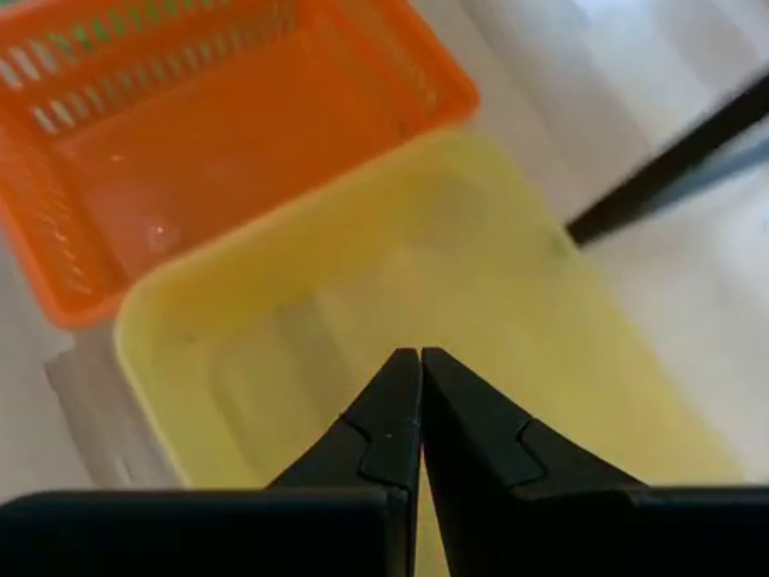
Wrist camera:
end effector to the translucent yellow plastic tray @ (421, 256) axial (cm):
12.2
forward reach from the gripper tips to the orange tray @ (155, 106) (cm):
14.8
lateral correction for the orange tray @ (155, 106):
left
fingers-to-orange tray @ (155, 106) vertical offset, tool frame (cm):
up: 4.5
